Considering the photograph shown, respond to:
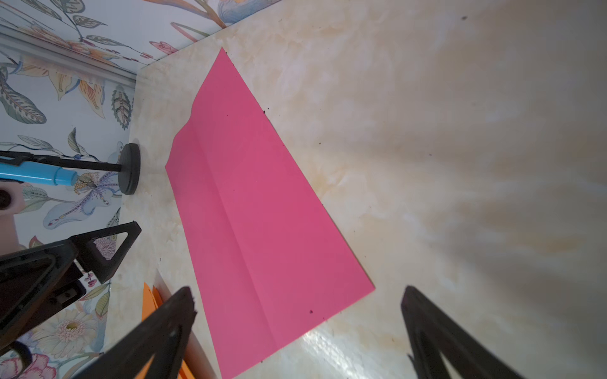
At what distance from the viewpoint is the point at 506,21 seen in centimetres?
10.1

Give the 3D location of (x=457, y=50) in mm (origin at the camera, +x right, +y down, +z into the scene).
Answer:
(86, -65, 113)

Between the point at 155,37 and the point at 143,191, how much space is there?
26.9 centimetres

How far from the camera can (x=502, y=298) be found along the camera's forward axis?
96mm

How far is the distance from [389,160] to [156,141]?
17.01 inches

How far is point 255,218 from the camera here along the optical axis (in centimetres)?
20.7

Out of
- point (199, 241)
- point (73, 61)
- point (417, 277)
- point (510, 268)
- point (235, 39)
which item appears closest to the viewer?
point (510, 268)

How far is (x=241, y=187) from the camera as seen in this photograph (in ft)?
0.740

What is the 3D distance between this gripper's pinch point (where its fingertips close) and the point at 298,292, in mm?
80

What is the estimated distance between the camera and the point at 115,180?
0.581 metres

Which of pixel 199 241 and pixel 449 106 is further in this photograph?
pixel 199 241

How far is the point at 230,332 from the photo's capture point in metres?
0.221

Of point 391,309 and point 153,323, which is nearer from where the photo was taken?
point 153,323

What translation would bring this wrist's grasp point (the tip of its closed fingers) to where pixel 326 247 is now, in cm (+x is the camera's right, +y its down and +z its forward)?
(2.1, -0.6, 6.0)

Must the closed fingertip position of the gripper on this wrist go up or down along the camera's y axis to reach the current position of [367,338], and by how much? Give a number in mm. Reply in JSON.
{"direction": "down", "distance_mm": 40}

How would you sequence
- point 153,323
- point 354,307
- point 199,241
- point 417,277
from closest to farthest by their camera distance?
point 153,323
point 417,277
point 354,307
point 199,241

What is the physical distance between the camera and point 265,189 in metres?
0.201

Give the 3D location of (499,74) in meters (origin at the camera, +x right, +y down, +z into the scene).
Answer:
(0.098, -0.048, 0.102)

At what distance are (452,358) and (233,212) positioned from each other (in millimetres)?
205

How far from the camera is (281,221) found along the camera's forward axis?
0.185 m

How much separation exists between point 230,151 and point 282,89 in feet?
0.301

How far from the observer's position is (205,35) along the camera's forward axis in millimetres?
305

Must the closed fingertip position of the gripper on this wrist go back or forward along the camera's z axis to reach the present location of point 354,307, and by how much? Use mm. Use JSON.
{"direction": "forward", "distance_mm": 44}

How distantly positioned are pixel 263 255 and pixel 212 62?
0.243 m

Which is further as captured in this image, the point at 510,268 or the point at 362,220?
the point at 362,220

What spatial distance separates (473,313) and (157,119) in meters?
0.501

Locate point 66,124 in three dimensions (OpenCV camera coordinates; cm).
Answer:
(-54.0, -12.5, 49.7)
